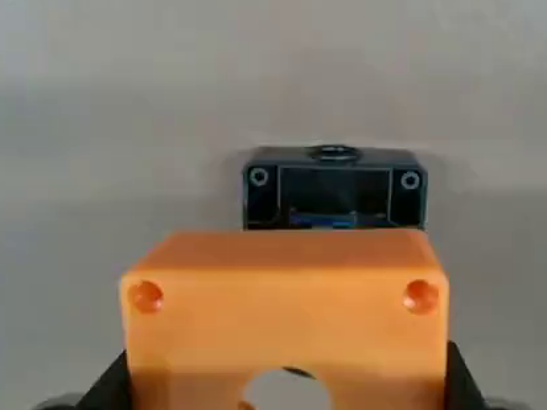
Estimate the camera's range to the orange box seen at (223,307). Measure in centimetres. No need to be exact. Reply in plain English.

12 cm from the camera.

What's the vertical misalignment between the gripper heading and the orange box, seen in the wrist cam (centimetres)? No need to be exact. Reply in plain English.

The orange box is 3 cm up.

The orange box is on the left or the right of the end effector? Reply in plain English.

Easy: left.

